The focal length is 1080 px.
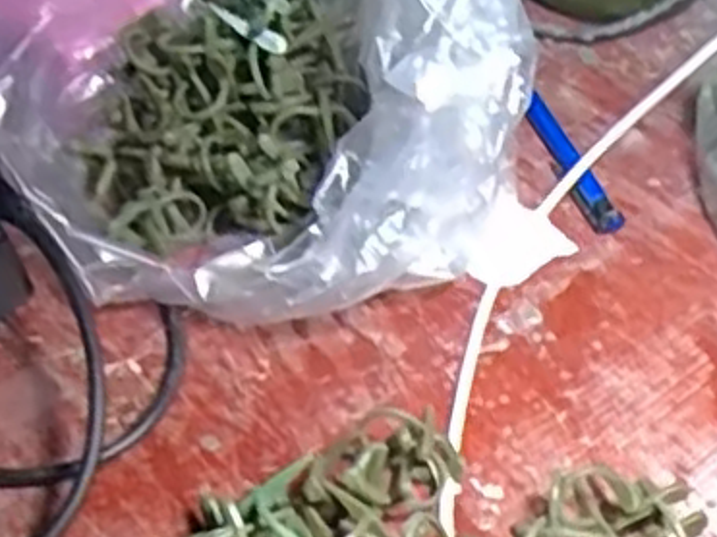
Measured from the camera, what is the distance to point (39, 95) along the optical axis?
402 mm

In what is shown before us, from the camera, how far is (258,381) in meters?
0.37

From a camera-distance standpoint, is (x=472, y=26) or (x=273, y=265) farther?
(x=273, y=265)

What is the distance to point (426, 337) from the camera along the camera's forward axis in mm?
388

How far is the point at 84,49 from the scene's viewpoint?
41.0 cm

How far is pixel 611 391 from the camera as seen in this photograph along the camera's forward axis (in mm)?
373

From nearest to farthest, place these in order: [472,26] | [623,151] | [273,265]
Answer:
[472,26]
[273,265]
[623,151]

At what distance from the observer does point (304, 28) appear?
0.42m

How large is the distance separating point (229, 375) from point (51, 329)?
0.07 metres

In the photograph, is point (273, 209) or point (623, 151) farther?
point (623, 151)

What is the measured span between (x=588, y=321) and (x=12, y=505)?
20.2 centimetres

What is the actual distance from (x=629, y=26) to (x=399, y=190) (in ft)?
0.70

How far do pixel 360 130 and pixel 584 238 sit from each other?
11.4 centimetres

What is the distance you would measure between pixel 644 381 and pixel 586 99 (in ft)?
0.51

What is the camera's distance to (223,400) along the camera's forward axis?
365mm

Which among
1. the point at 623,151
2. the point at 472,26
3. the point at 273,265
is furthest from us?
the point at 623,151

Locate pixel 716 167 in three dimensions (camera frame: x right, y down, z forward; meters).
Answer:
(0.140, -0.040, 0.414)

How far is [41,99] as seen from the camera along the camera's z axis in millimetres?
404

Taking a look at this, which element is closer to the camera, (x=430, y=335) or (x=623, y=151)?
(x=430, y=335)

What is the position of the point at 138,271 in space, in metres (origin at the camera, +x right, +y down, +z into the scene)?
(-0.075, 0.001, 0.382)

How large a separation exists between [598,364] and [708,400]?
40 mm

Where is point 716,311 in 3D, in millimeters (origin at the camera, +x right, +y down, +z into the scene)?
(134, 16, 397)

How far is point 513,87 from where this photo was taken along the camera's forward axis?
34.0cm
